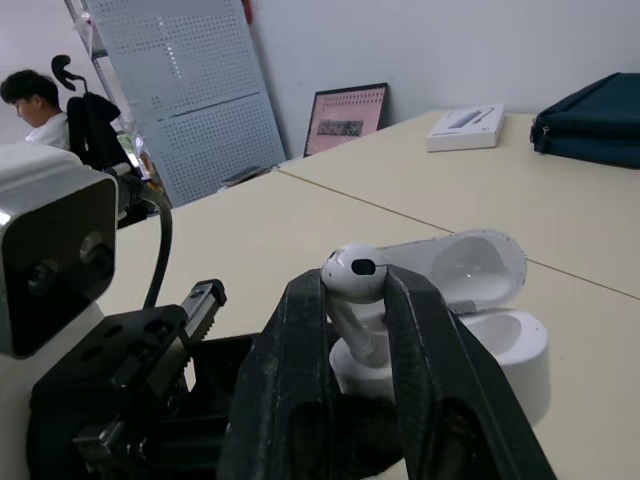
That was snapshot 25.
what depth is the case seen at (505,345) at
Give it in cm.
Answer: That's 9 centimeters.
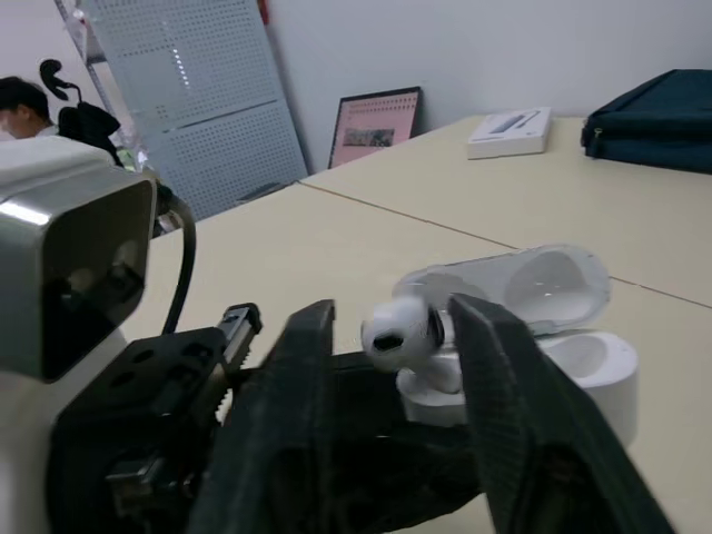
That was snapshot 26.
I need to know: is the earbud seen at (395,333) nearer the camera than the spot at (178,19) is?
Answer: yes
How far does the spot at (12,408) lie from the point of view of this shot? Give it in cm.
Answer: Around 9 centimeters.
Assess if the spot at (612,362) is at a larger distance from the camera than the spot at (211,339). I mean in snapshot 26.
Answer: no
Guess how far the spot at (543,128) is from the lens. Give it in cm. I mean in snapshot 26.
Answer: Somewhere near 57 centimeters.
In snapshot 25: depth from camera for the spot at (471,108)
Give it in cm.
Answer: It's 68 centimeters away.
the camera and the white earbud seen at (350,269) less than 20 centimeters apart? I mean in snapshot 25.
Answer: yes
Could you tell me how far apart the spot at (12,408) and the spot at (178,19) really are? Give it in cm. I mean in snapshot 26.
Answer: 136 centimeters
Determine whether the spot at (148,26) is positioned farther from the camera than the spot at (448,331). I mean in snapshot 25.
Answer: yes
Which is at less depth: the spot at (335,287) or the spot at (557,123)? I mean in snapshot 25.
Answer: The spot at (335,287) is nearer.
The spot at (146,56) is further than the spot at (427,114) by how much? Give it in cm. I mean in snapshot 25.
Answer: Close to 37 centimeters.
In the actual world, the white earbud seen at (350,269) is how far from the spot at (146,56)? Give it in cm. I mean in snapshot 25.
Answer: 133 centimeters or so.
